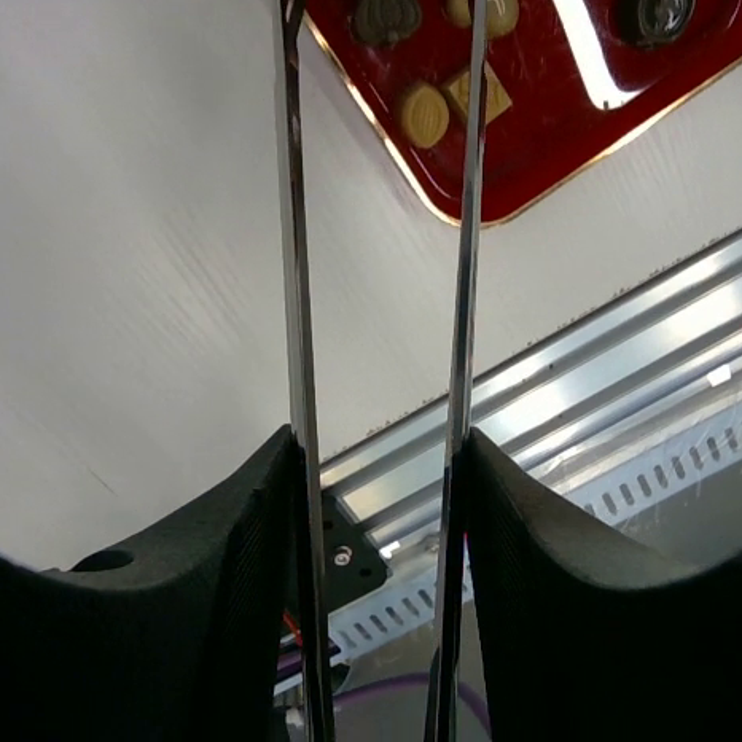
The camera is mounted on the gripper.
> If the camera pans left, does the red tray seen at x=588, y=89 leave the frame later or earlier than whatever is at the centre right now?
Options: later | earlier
earlier
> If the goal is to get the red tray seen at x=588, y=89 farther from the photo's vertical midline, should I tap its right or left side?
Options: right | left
left
